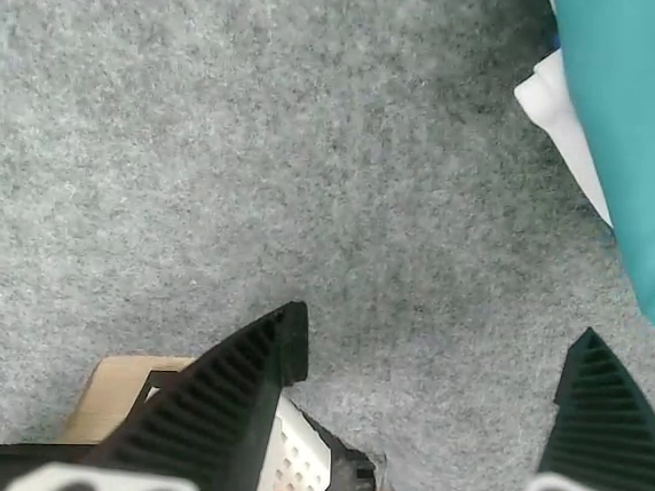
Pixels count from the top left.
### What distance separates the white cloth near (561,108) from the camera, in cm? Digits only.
14.9

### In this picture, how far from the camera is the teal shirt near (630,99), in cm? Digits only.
13.4

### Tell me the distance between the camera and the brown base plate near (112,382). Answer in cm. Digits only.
25.9

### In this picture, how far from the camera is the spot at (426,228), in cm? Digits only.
21.2

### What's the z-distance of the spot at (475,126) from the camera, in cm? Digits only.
19.2

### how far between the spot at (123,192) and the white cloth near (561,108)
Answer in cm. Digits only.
16.5

